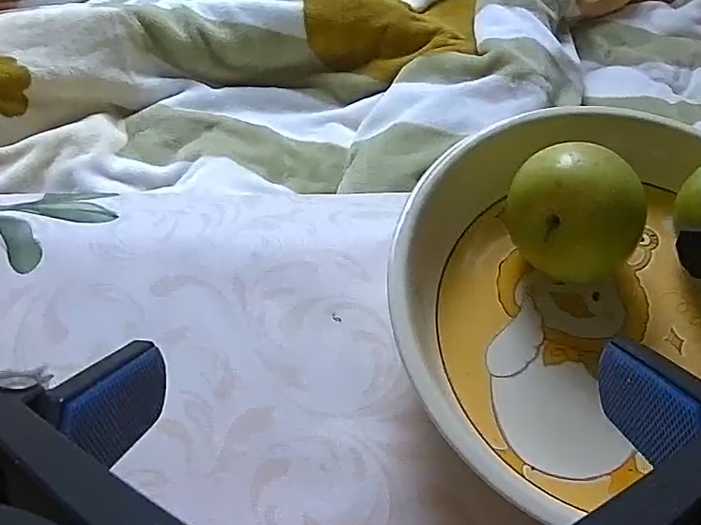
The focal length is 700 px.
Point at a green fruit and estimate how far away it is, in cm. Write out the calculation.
Location: (576, 204)
Edges: (575, 143), (575, 281)
Size in pixels = 281 - 143 = 138 px
True size ~ 5.1 cm
Distance from the camera = focal length * true size / size in pixels = 700 * 5.1 / 138 = 25.9 cm
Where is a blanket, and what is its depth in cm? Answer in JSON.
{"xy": [231, 0], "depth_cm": 65.3}
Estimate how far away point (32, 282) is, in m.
0.26
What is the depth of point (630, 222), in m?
0.25
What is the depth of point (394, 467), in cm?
21.9
